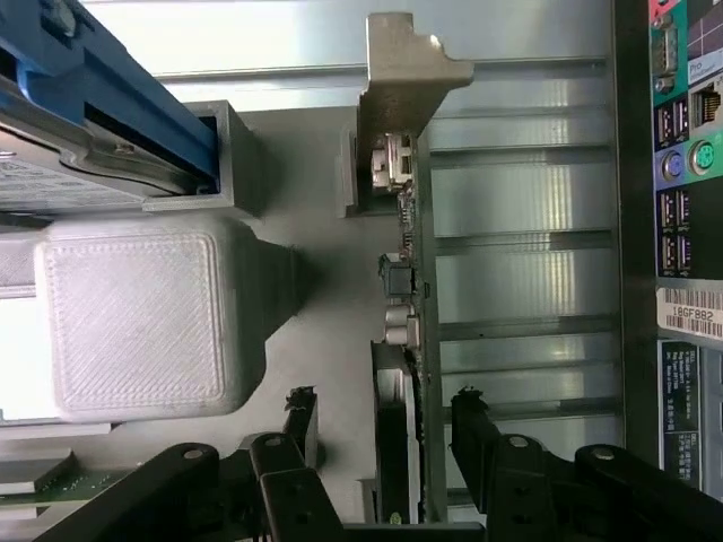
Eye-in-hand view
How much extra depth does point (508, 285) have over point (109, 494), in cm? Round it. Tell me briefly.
It's 12 centimeters deeper.
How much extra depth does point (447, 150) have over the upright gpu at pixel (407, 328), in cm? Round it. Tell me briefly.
It's 8 centimeters deeper.
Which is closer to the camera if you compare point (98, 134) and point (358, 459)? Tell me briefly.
Should be point (98, 134).
